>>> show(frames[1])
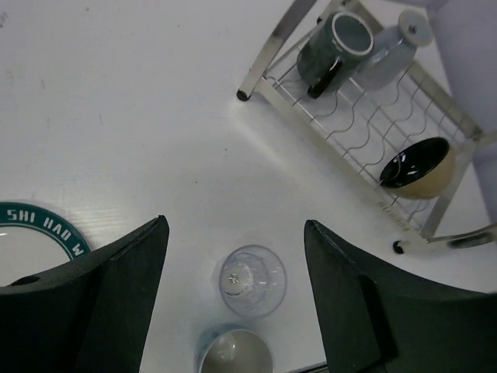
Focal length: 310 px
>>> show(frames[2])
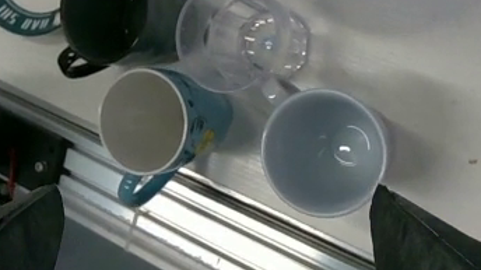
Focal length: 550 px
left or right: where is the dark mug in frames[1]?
Right.
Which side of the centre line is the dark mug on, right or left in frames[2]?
Left.
